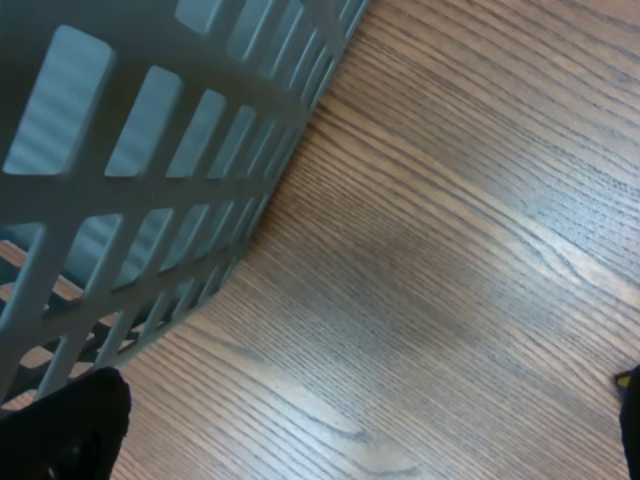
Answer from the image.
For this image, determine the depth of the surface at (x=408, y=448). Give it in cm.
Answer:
The depth is 25.8 cm.
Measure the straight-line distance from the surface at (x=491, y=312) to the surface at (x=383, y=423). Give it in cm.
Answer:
Estimated: 9.5 cm.
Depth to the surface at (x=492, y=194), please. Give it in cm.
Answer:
Maybe 23.2 cm.
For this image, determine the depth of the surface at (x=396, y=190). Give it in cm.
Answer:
Its depth is about 24.6 cm.
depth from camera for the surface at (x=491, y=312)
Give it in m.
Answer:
Roughly 0.237 m.
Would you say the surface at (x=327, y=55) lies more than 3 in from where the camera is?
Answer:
Yes
